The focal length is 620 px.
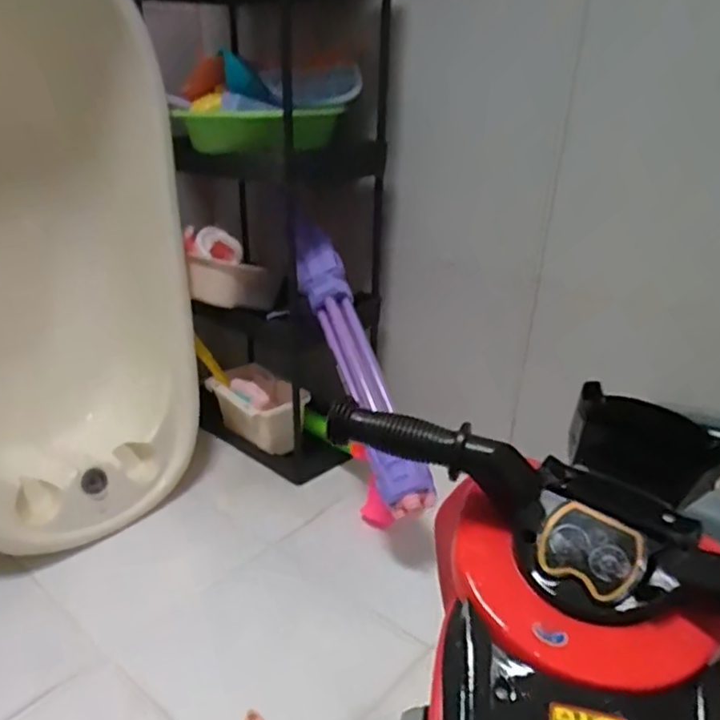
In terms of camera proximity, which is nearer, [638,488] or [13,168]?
[638,488]

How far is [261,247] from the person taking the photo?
3.969 feet

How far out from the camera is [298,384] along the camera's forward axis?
3.498 feet

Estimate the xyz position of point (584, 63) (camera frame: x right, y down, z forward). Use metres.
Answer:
(0.292, -0.387, 0.888)

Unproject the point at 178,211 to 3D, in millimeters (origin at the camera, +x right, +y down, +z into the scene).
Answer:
(-332, -268, 1129)

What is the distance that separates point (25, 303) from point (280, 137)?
0.609m

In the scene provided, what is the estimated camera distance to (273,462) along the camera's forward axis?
3.704 ft

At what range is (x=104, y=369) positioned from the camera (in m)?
1.288

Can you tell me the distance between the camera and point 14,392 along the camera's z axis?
4.208 ft

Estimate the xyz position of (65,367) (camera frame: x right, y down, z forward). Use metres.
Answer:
(-0.624, 0.016, 1.268)

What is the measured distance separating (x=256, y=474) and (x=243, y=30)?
746mm

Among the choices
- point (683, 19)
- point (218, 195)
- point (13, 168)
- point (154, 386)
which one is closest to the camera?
point (683, 19)

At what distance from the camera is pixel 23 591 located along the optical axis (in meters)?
0.831

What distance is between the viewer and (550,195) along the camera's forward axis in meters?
0.960

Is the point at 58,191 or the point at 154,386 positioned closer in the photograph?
the point at 58,191

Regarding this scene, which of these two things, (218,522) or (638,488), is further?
(218,522)

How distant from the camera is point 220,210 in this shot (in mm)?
1125

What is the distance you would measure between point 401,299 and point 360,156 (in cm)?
54.0

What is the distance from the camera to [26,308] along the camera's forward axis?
115.4cm

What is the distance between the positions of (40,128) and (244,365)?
0.613m

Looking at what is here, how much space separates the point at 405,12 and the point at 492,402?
3.110 feet

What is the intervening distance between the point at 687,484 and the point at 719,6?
571 millimetres

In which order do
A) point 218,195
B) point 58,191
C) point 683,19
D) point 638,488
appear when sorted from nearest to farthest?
point 638,488 → point 683,19 → point 58,191 → point 218,195
